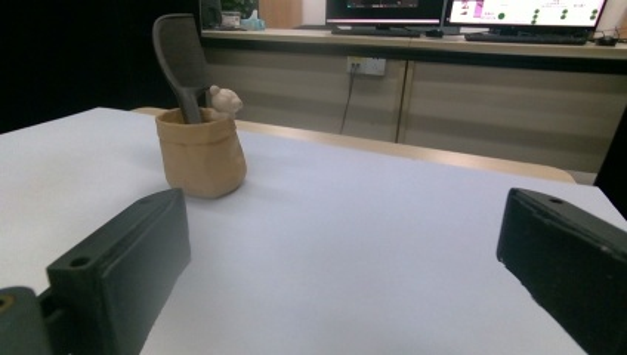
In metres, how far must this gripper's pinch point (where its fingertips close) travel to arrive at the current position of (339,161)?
0.30

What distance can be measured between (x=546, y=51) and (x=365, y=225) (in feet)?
3.84

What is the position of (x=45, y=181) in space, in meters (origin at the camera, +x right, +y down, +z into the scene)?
(-0.303, 0.005, 0.360)

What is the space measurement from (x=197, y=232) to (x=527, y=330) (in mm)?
250

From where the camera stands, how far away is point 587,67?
108.5 cm

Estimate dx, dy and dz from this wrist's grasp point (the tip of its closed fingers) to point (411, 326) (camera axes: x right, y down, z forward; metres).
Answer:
(0.052, 0.085, 0.085)

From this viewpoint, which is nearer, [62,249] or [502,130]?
[62,249]

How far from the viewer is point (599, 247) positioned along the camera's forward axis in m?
0.06

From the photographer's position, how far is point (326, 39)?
140.2cm

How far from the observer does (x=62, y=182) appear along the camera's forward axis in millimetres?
356

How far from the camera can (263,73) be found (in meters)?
1.65

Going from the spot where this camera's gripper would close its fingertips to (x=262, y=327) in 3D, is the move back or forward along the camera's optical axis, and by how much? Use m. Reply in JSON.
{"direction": "forward", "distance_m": 0.084}

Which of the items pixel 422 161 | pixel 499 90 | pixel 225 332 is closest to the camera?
pixel 225 332

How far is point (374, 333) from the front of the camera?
19.3 centimetres

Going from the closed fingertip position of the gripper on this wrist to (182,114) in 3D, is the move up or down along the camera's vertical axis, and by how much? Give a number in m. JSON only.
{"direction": "up", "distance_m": 0.073}

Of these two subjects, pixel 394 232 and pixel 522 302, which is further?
pixel 394 232

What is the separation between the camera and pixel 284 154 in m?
0.43

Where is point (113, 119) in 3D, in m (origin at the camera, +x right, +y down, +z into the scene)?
(-0.350, -0.101, 0.559)

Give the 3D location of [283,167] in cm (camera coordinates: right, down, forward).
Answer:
(-3.6, -1.1, 39.4)

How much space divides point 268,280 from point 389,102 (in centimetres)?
136.6

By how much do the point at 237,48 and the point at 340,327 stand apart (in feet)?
5.49

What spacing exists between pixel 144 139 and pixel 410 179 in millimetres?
382

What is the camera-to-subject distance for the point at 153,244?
0.07 meters

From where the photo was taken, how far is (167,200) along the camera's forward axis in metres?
0.08

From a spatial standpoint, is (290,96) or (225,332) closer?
(225,332)

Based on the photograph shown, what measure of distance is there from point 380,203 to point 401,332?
0.15 metres

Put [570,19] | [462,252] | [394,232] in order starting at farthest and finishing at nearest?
1. [570,19]
2. [394,232]
3. [462,252]
